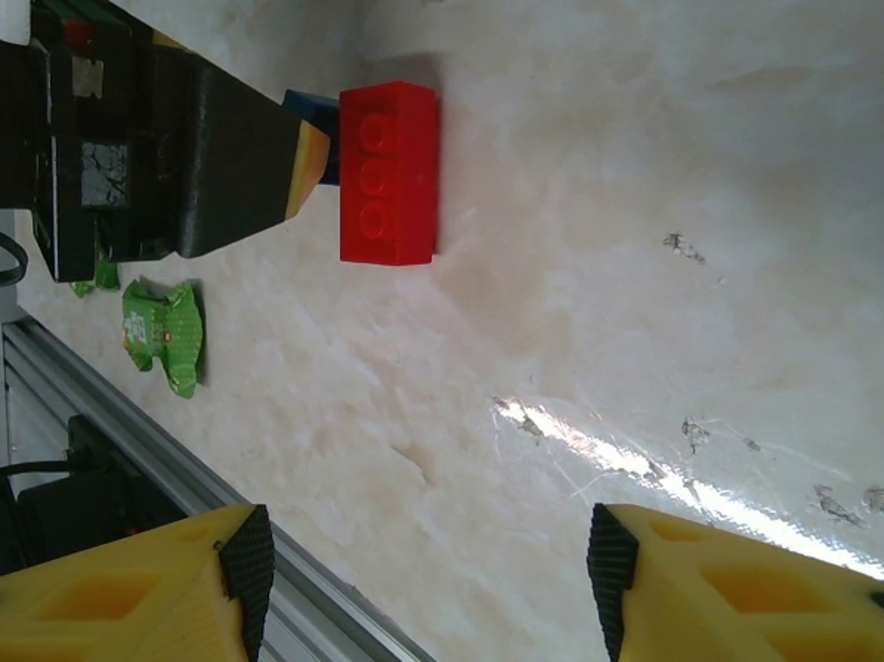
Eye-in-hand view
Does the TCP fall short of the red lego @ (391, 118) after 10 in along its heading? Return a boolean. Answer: False
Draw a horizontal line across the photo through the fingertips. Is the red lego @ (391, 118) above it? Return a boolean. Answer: True.
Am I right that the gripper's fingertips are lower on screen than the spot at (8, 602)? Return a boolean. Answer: False.
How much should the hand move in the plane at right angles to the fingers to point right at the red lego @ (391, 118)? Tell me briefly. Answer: Go 0.5 in left and 1.8 in up.
